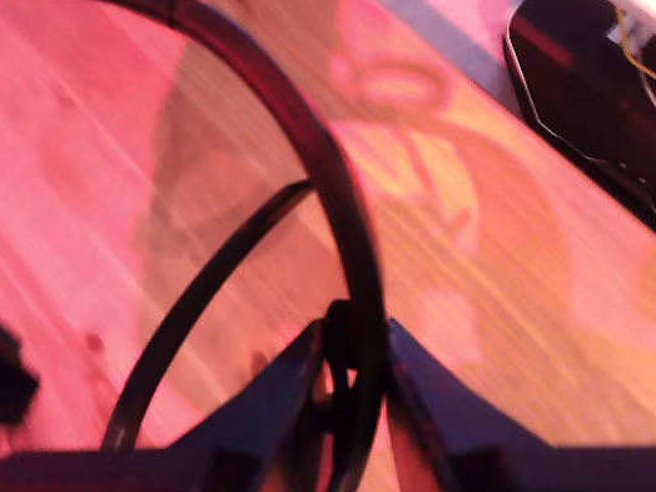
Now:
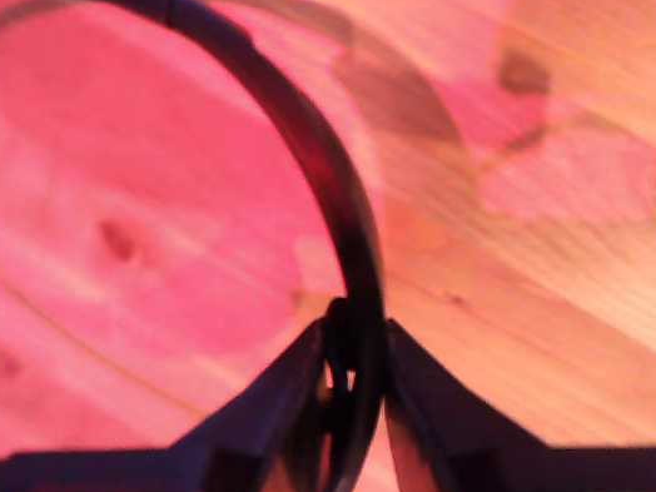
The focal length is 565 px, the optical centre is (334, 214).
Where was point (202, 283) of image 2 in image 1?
hidden
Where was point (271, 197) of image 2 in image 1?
hidden
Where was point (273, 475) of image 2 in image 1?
on the gripper
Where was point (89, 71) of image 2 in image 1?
[327, 278]
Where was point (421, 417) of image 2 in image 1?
on the gripper
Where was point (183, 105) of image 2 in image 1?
hidden
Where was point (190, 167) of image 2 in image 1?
hidden
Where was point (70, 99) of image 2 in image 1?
[306, 289]
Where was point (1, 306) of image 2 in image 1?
[185, 407]
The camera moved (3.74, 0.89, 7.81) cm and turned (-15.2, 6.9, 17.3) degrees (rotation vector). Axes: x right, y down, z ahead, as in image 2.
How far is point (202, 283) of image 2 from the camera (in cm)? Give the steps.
Same point in image 1: hidden, so can't triangulate
Estimated depth ≈ 18.4 cm
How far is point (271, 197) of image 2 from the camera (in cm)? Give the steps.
Same point in image 1: hidden, so can't triangulate
Estimated depth ≈ 16.4 cm
